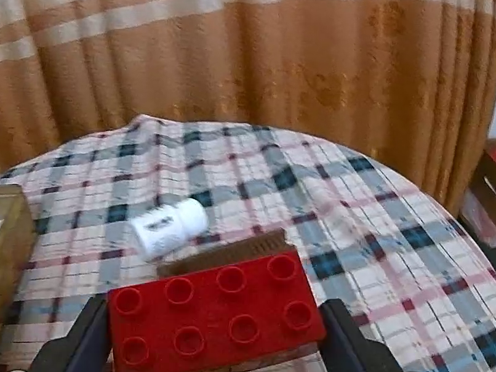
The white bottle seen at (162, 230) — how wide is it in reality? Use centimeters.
Best guess: 3.3 cm.
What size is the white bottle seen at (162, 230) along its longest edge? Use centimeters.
It comes to about 5.8 cm.
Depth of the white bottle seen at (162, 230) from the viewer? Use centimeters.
Looks like 27.4 cm.
